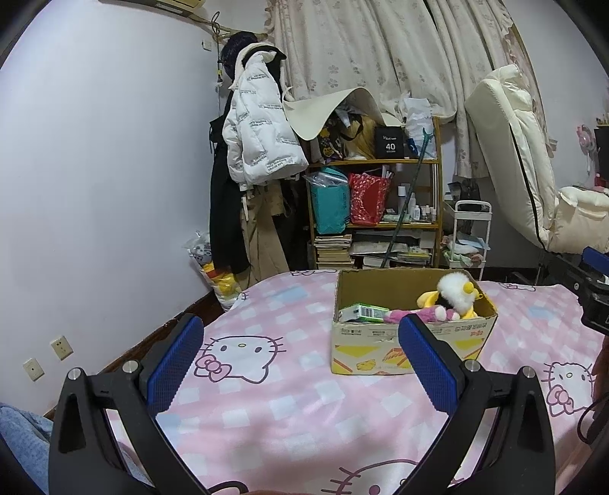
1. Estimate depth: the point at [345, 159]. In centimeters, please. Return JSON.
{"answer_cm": 113.2}
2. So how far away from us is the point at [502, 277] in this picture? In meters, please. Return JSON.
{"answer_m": 1.151}
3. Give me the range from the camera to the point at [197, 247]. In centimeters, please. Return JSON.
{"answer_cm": 114.3}
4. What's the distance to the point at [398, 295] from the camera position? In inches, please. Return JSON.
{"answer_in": 15.9}
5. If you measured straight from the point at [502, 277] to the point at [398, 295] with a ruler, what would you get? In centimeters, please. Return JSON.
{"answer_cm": 140.3}
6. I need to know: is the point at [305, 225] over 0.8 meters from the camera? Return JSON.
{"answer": true}
